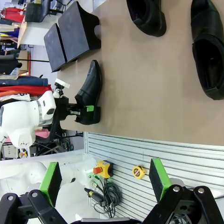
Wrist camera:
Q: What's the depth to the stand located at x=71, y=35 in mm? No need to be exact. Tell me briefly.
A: Roughly 725 mm.
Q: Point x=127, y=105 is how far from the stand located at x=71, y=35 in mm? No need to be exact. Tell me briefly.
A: roughly 431 mm
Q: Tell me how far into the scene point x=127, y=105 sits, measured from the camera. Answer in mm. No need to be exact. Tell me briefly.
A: Maybe 602 mm.
